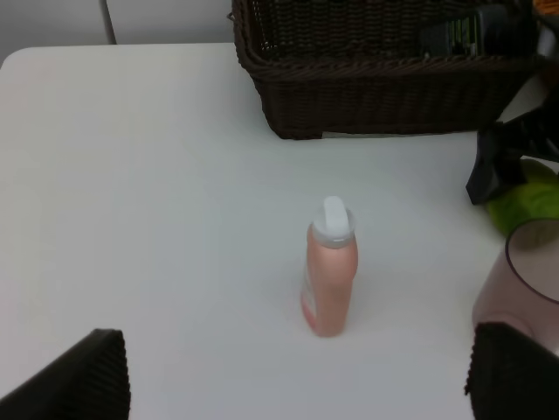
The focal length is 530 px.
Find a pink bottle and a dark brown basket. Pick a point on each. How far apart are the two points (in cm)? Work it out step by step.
Pink bottle: pixel (330, 270), depth ≈ 34.1 cm
Dark brown basket: pixel (334, 66), depth ≈ 45.1 cm
Offset across the image ≈ 16.2 cm
Depth offset = 45.1 - 34.1 = 11.0 cm
Distance = √(offset across the image² + depth offset²) = √(16.2² + 11.0²) = 19.6 cm
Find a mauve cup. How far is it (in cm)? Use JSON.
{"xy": [519, 297], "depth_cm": 33.5}
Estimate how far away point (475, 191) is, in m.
0.464
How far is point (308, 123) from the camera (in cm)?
51.5
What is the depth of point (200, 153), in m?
0.523
